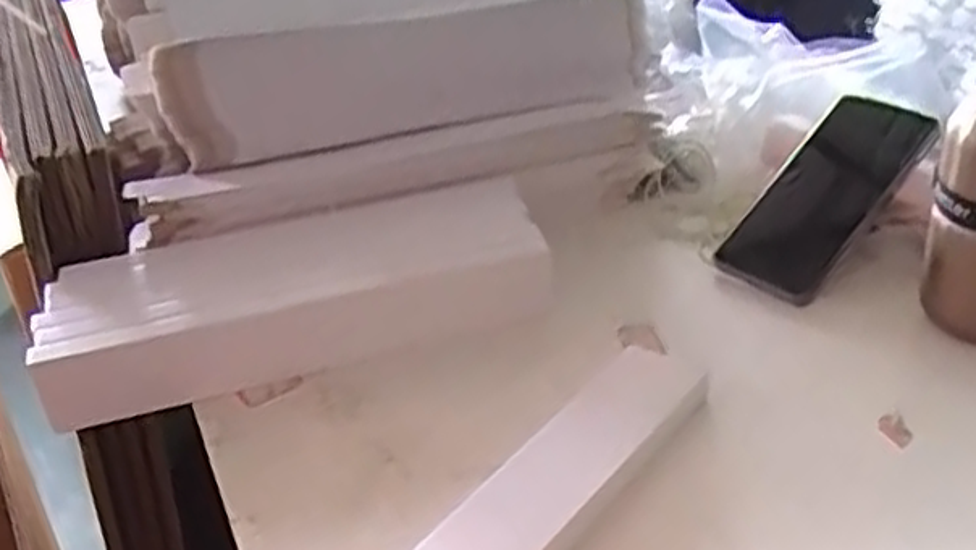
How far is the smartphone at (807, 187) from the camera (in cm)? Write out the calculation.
Edges: (898, 105), (753, 286)
Actual span parallel to the image plane: about 15.8 cm
Apparent span = sqrt((898 - 753)^2 + (286 - 105)^2) = 232 px
Focal length: about 990 px
Distance from the camera = focal length * actual span / apparent span = 990 * 15.8 / 232 = 67.4 cm
